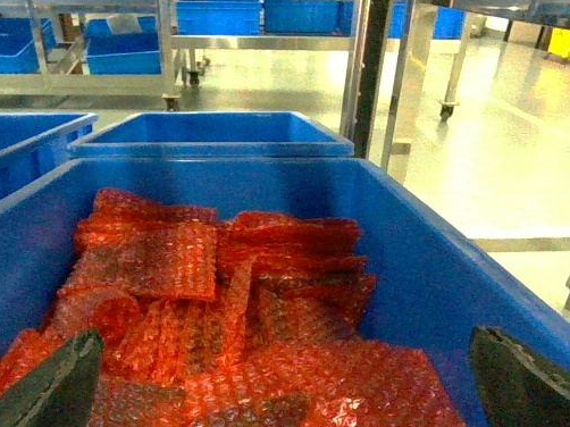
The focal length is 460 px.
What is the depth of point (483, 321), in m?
0.24
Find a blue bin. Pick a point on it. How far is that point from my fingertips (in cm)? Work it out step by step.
Where the fingertips would meet: pixel (282, 347), depth ≈ 10.1 cm
Blue bin: pixel (295, 130), depth ≈ 89.3 cm
Forward = object depth - fingertip depth = 89.3 - 10.1 = 79.2 cm
Right of the fingertips ≈ 9.7 cm
Down from the fingertips ≈ -25.0 cm
Distance = sqrt(forward^2 + right^2 + down^2) = sqrt(79.2^2 + 9.7^2 + (-25.0)^2) = 83.6 cm
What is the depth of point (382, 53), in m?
0.73
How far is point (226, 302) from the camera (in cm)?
38.1
